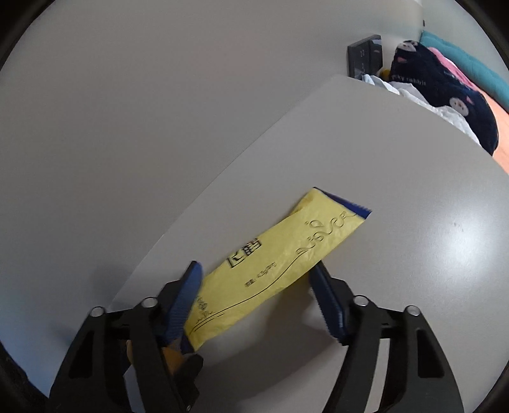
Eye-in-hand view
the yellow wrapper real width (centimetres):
3.5
